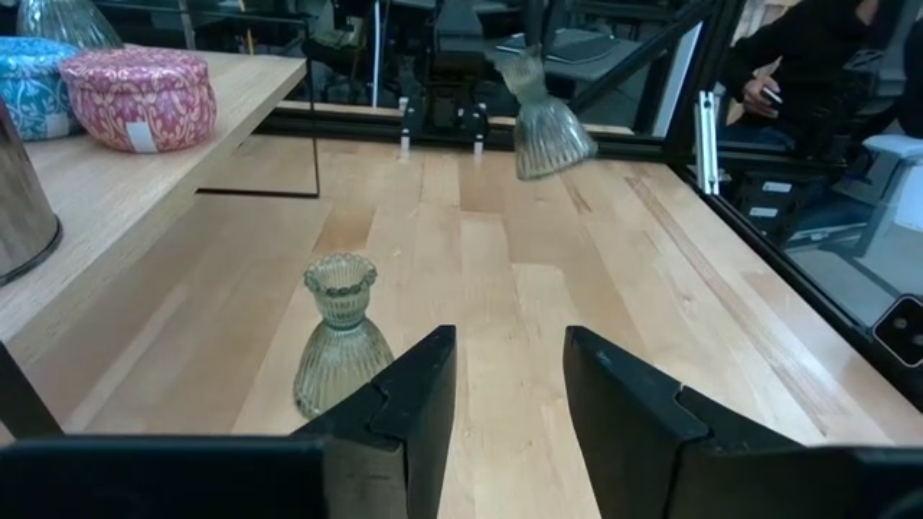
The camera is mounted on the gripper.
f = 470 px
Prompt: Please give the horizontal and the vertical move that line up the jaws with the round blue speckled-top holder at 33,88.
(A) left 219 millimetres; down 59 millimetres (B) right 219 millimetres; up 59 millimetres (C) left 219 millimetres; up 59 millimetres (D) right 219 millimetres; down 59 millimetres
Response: (C)

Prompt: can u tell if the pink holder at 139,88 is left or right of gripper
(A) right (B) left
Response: (B)

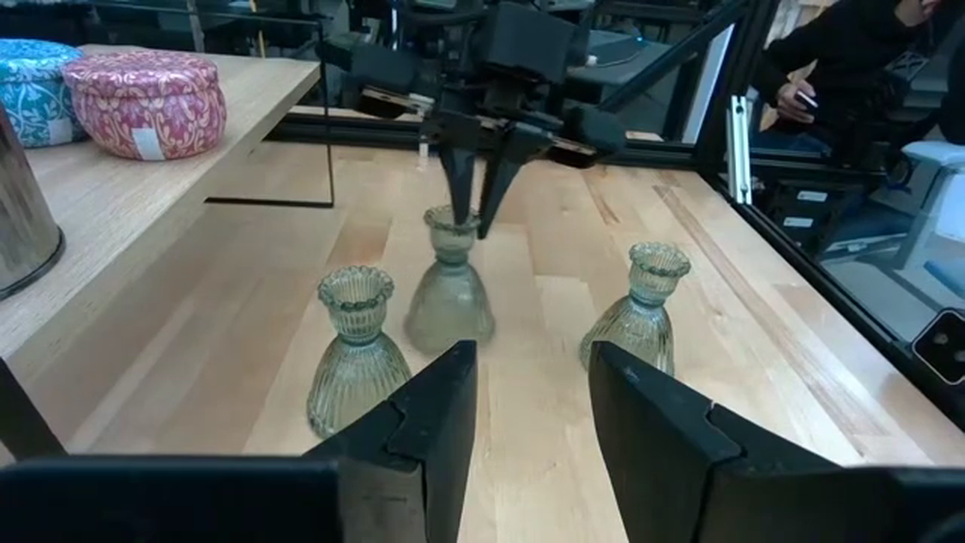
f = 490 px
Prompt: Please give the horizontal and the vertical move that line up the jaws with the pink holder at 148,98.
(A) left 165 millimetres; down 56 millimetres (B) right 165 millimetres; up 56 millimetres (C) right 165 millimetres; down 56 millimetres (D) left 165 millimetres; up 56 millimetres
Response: (D)

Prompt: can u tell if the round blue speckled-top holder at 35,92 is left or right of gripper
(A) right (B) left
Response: (B)

